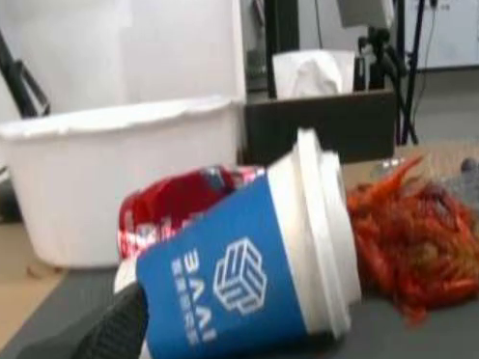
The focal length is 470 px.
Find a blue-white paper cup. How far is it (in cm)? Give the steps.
Pixel: (260, 275)
Opposite edges: (136, 270), (351, 227)
Size in the image = sqrt((351 - 136)^2 + (270 - 227)^2) = 219 px
True size: about 11.3 cm
Depth = focal length * true size / size in the image = 470 * 11.3 / 219 = 24.3 cm
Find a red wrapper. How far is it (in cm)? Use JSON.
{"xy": [160, 209], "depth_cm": 31.3}
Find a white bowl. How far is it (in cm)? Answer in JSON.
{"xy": [76, 164], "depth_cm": 34.7}
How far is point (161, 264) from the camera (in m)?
0.240
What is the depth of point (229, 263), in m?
0.227
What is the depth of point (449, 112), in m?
2.752
